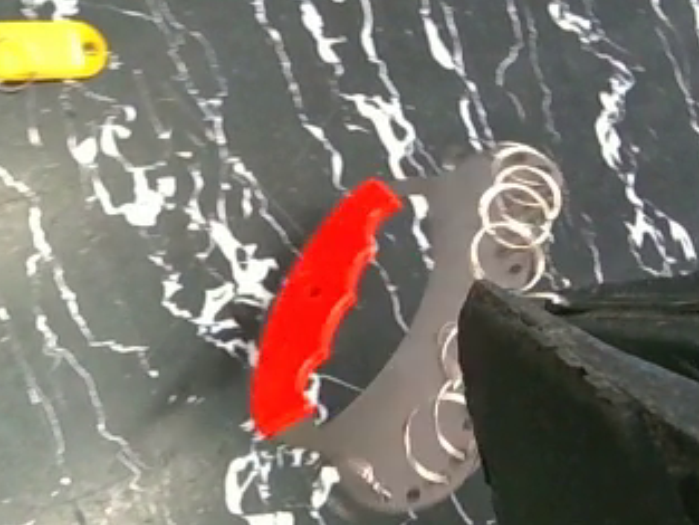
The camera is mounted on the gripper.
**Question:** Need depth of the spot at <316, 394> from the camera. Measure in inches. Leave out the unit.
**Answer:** 13.9

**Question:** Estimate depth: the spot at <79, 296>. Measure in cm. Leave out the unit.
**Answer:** 29.7

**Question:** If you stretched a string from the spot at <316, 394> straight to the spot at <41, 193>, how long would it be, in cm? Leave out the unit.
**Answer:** 13.4

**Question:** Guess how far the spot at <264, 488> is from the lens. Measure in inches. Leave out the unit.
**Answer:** 13.1

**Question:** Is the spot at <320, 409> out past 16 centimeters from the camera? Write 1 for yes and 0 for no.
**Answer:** 1

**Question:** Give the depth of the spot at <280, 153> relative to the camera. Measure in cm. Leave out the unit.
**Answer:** 36.0

